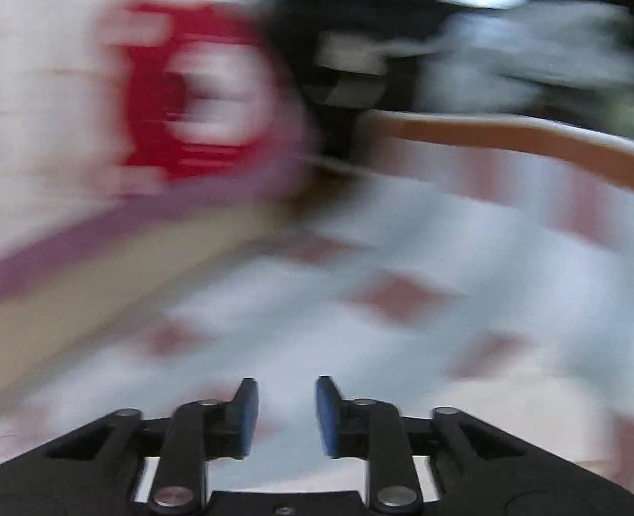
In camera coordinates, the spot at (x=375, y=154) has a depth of 20.0 in.
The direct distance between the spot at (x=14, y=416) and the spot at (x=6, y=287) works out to 5.4 in.
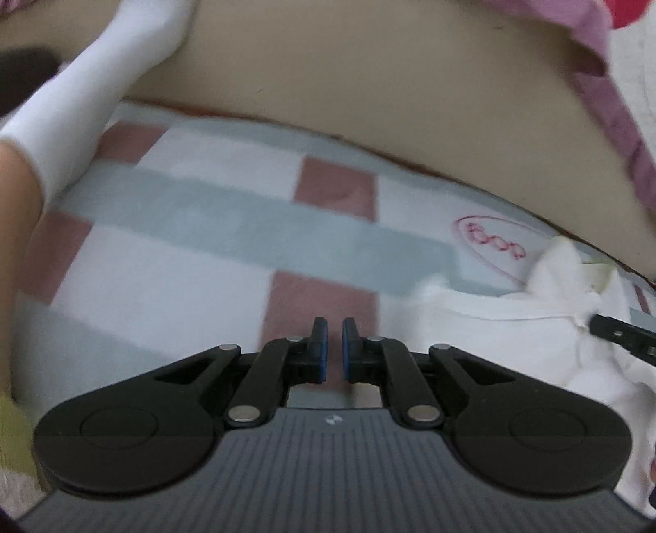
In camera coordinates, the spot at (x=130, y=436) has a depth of 1.8 in.
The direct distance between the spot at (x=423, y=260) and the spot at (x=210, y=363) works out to 7.1 in.
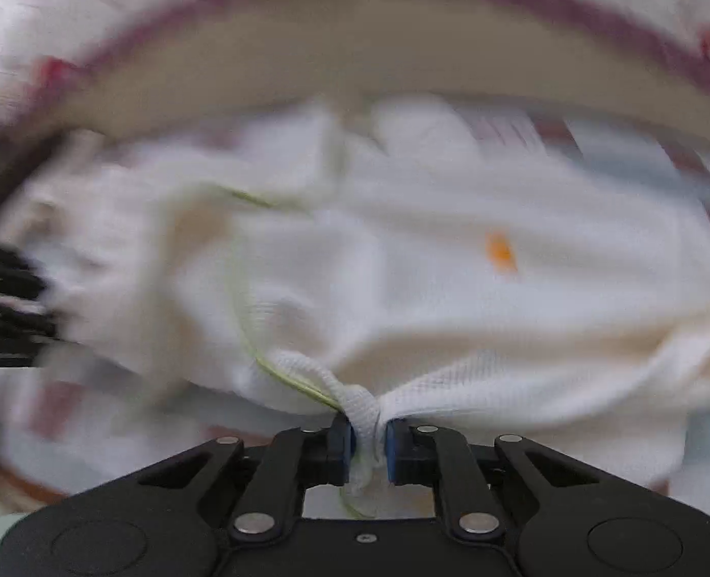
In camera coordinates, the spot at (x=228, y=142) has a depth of 17.5 in.
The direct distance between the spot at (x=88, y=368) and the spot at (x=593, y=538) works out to 12.7 in.
